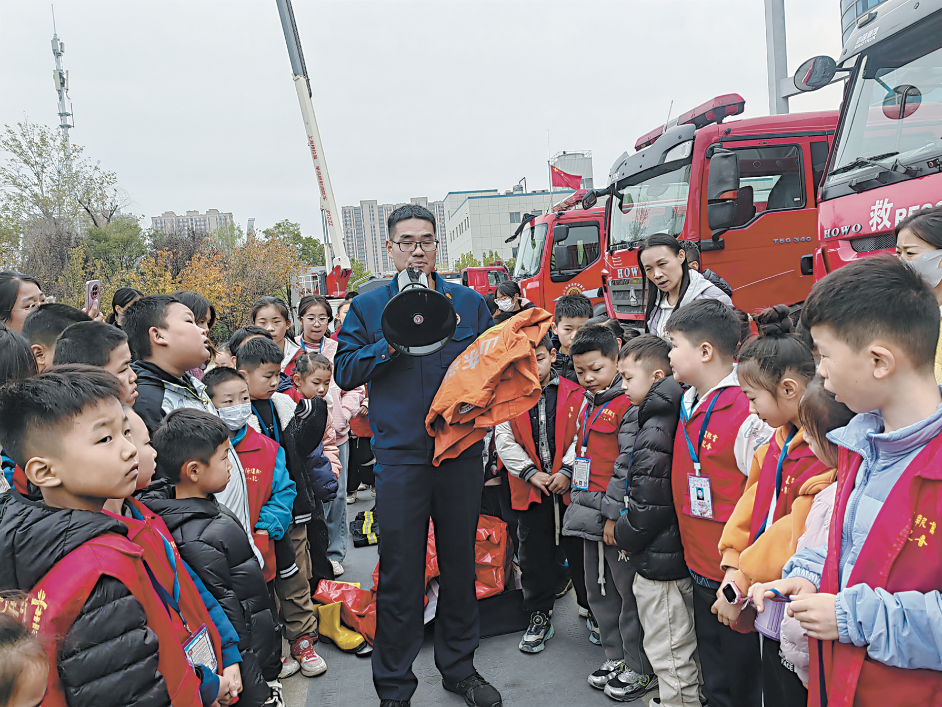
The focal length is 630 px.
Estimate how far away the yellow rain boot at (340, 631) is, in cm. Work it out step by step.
Endpoints: (321, 604), (353, 652)
True size ≈ 33.0 cm
Size in the image = √((353 - 321)² + (652 - 604)²) = 58 px
Depth = focal length × true size / size in the image = 630 × 33.0 / 58 = 358.4 cm
